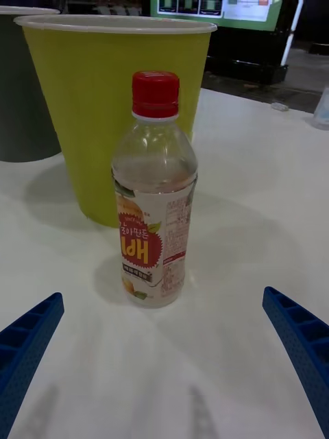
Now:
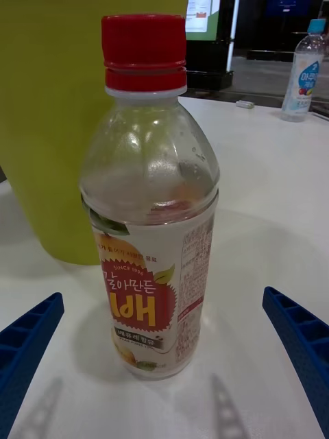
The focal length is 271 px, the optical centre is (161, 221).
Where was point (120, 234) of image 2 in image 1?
[130, 196]
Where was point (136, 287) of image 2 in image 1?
[137, 234]
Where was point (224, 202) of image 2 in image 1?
[232, 194]
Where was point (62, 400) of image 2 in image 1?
[81, 308]
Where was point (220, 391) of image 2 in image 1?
[189, 323]
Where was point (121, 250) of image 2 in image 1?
[131, 207]
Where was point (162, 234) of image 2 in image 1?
[155, 199]
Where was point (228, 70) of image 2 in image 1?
[283, 64]
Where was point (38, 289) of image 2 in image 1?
[73, 237]
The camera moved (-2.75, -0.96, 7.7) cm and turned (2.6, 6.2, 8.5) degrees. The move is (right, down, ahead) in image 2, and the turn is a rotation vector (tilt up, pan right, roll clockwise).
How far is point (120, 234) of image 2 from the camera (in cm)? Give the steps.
In image 1: (130, 196)
Lens distortion: small
With the camera's turn undone = (130, 196) rotated by (-2.6, -6.2, -8.5) degrees = (98, 215)
Shift in x = 98 - 120 = -22 px
Pixels from centre = 98 - 161 = -63 px
Depth = (focal length × move right - pixels from centre × move ahead) / shift = (271 × (-2.75) - (-63) × 7.7) / (-22) = (-745.25 - (-485.1)) / (-22) = -260.15 / (-22) = 11.8 cm
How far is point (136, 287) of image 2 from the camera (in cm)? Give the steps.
In image 1: (137, 234)
Lens distortion: small
With the camera's turn undone = (137, 234) rotated by (-2.6, -6.2, -8.5) degrees = (110, 252)
Shift in y = 252 - 287 = -35 px
Pixels from centre = 252 - 221 = 31 px
Depth = (focal length × move down - pixels from centre × move ahead) / shift = (271 × (-0.96) - 31 × 7.7) / (-35) = (-260.16 - 238.7) / (-35) = -498.86 / (-35) = 14.3 cm
